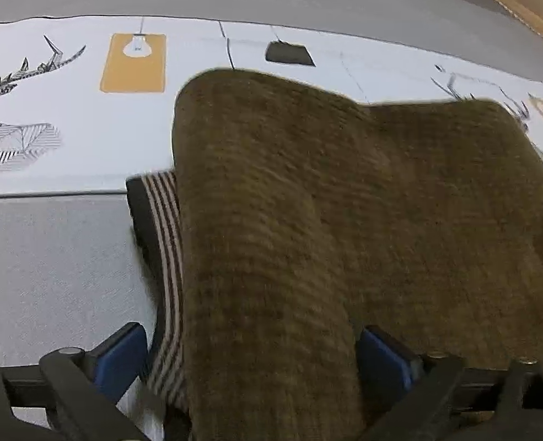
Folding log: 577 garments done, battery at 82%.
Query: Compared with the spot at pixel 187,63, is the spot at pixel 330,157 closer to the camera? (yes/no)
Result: yes
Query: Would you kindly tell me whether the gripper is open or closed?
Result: It is open.
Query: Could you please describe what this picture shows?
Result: A gripper's two jaws are at the bottom of the view, with a crumpled dark brown cloth item with a striped edge lying on a grey surface partly covered by a white printed strip.
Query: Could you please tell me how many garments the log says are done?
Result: 577 garments
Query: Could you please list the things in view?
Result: There is a brown cloth item with a striped edge, a white printed strip, a grey tabletop, and gripper jaws with blue parts.
